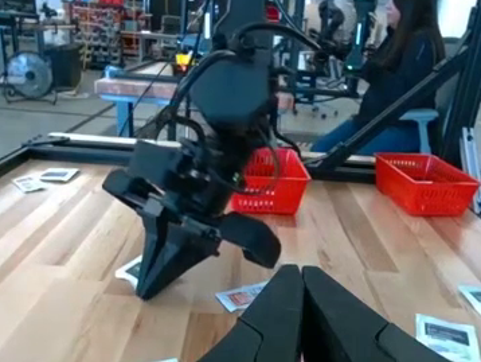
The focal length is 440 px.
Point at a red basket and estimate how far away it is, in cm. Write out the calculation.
Pixel: (426, 185)
Edge pixels: (376, 185), (478, 185)
Apparent span = 478 - 376 = 102 px
Actual span ~ 15.8 cm
Distance from the camera = focal length * actual span / apparent span = 440 * 15.8 / 102 = 68.2 cm
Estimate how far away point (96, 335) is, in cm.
35.6
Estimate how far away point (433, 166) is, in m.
0.743
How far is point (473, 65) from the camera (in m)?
0.713
